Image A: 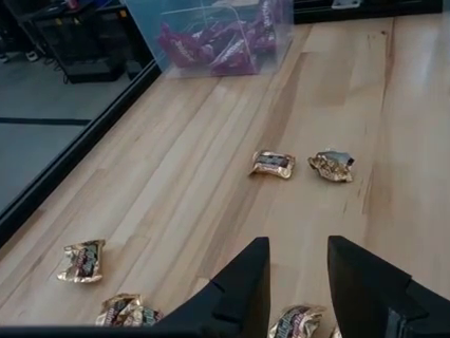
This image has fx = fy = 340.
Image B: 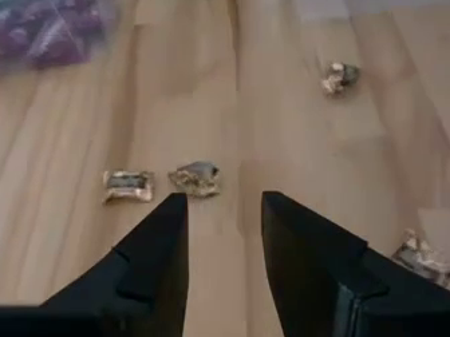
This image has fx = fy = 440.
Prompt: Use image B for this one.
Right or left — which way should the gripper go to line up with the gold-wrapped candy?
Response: left

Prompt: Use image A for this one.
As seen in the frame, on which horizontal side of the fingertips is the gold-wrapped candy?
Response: left

